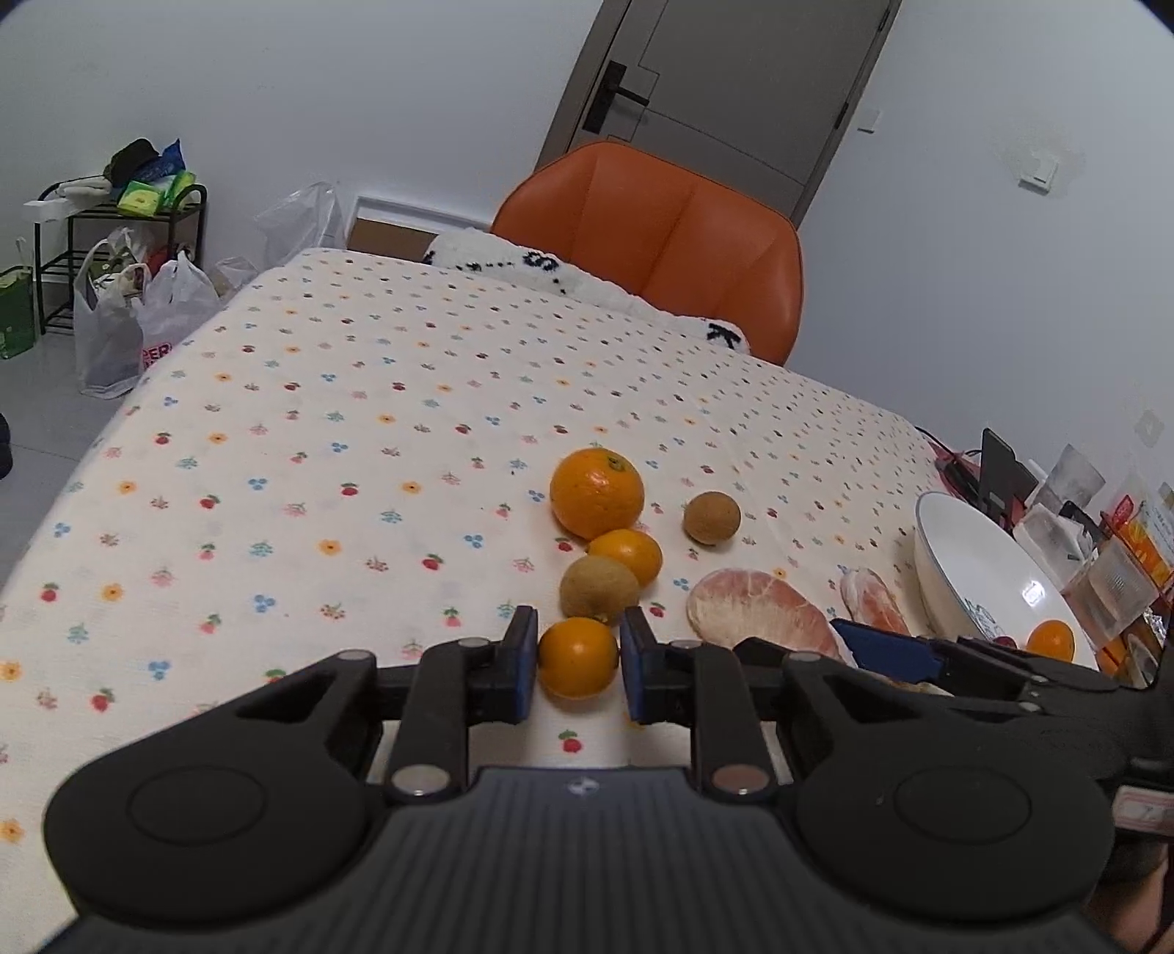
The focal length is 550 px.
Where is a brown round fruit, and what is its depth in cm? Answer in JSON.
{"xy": [711, 521], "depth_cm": 24.6}
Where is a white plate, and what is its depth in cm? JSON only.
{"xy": [980, 584], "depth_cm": 32.6}
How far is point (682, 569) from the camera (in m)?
0.236
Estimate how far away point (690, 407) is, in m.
0.377
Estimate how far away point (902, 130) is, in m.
1.143
